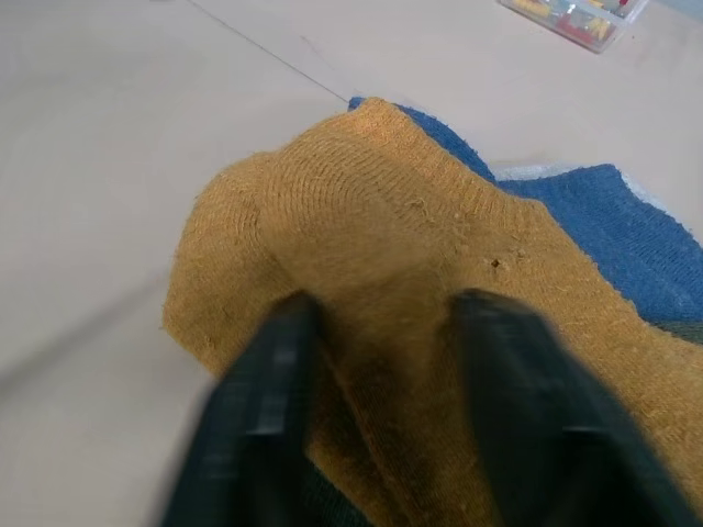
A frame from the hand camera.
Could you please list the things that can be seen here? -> There is a mustard-yellow knitted fabric item, blue fabric, some white and dark green fabric, a clear plastic case with small colourful items, and two dark gripper fingers.
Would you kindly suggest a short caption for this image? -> Gripper reaching toward a pile of fabric
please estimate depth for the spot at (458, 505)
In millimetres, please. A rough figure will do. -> 81 mm
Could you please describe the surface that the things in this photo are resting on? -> They are resting on a smooth, pale, off-white surface.
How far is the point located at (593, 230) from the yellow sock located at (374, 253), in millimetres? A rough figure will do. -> 101 mm
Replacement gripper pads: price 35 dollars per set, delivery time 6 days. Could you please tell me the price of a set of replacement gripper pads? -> 35 dollars
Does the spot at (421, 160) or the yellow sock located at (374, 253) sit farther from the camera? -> The spot at (421, 160)
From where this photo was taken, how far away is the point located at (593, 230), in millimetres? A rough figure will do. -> 152 mm
